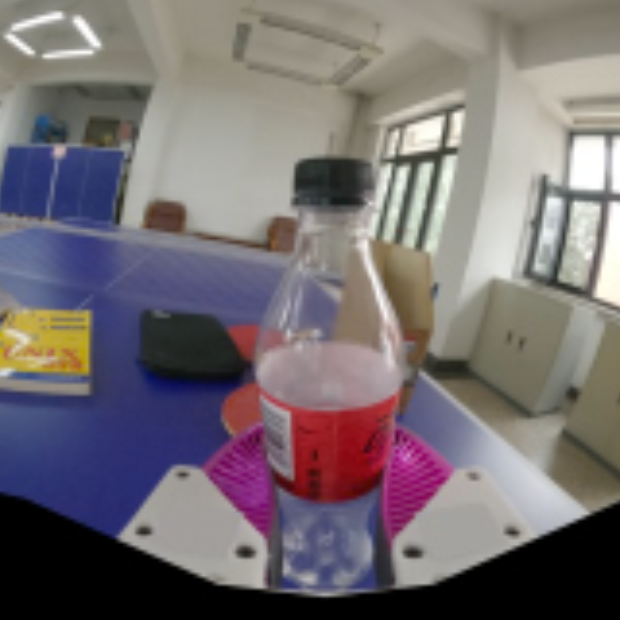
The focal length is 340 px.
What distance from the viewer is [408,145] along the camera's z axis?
488.1 centimetres

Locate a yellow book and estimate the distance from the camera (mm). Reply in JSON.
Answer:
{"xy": [40, 346], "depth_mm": 388}

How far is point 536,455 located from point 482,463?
1857mm

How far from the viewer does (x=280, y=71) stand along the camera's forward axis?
14.168 feet

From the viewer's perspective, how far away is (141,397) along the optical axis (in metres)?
0.411

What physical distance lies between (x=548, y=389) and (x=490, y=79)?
9.177 ft

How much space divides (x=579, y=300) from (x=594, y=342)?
0.709m

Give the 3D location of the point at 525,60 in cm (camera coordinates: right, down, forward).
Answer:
(203.8, -236.3, 202.5)

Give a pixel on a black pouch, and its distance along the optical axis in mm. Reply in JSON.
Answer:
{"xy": [187, 346], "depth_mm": 555}

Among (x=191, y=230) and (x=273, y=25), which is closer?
(x=273, y=25)

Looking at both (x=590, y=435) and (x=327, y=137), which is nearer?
(x=590, y=435)

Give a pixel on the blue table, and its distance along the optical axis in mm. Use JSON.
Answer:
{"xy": [87, 420], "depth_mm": 323}

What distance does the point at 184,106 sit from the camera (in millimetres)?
4983

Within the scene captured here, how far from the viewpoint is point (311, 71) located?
4856 millimetres

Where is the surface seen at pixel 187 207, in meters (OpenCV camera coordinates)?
(-2.215, -1.814, 5.632)

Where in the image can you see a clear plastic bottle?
(331, 362)

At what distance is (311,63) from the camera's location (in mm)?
4564

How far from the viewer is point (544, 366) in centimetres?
210.8

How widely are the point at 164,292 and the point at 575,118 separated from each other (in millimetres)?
4388

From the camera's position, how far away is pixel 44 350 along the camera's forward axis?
15.10 inches

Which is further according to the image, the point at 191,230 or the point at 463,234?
the point at 191,230
